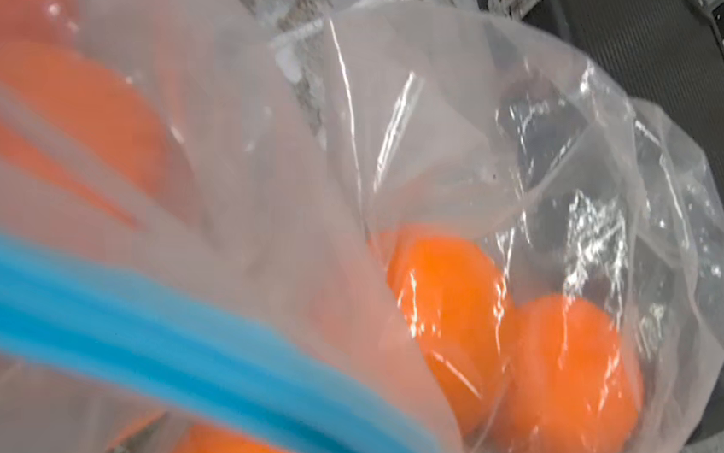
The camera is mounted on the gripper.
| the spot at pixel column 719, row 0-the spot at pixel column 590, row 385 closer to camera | the spot at pixel column 590, row 385 |
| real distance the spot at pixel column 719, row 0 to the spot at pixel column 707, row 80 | 12.0 inches |
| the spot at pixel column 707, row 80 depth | 14.6 inches |
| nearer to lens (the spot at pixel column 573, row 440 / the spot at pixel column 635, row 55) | the spot at pixel column 573, row 440 |
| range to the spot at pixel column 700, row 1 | 15.9 inches |
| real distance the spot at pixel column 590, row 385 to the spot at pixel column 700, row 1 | 13.6 inches |
